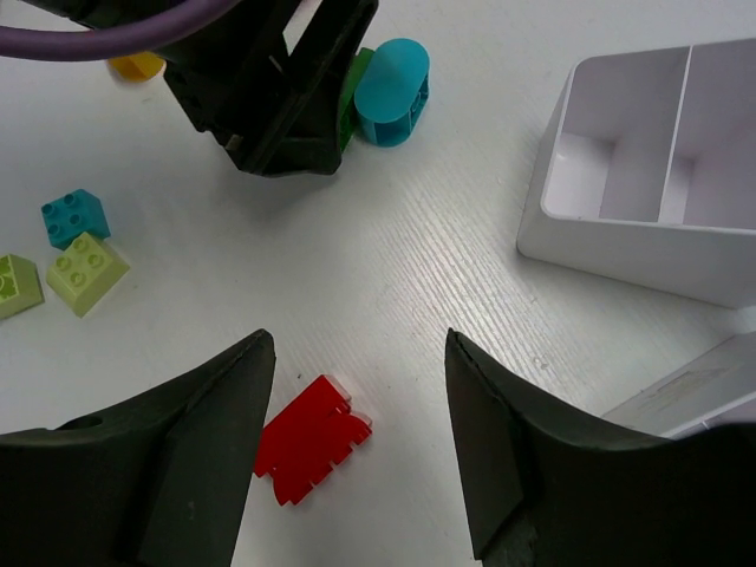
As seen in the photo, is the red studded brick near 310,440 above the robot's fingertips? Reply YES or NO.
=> NO.
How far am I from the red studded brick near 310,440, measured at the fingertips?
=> 127 millimeters.
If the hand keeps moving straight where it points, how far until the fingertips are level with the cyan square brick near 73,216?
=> 152 millimeters.
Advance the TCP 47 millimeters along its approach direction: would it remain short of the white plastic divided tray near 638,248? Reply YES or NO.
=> YES.
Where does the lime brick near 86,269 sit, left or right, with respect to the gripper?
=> Left.
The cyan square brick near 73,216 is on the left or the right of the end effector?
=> Left.
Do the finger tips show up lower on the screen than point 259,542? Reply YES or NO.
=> NO.
